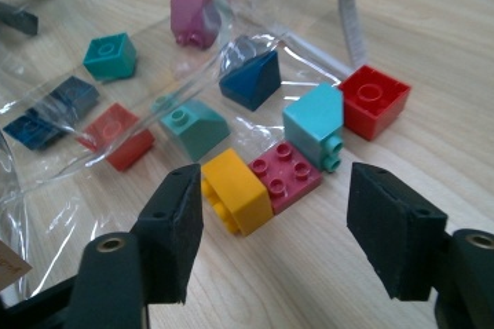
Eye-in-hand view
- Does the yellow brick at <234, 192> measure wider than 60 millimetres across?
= No
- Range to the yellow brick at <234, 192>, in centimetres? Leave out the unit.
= 14
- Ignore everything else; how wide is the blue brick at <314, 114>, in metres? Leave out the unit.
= 0.03
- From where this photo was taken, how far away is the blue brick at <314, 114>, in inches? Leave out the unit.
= 6
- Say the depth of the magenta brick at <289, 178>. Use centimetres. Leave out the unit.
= 16
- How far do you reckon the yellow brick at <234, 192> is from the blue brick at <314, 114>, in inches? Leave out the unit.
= 2
